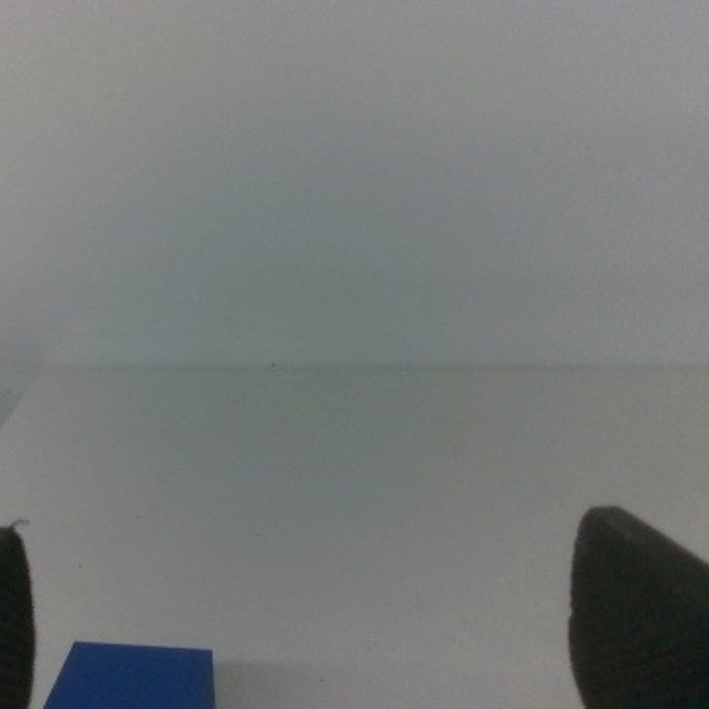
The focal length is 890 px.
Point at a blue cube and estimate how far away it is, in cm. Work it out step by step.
Location: (117, 676)
Edge pixels: (60, 675), (211, 675)
Apparent span = 211 - 60 = 151 px
Real span ≈ 5.2 cm
Depth = focal length * real span / apparent span = 890 * 5.2 / 151 = 30.6 cm
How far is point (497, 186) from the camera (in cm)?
59.5
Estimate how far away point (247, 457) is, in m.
0.543
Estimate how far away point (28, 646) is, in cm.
11.5
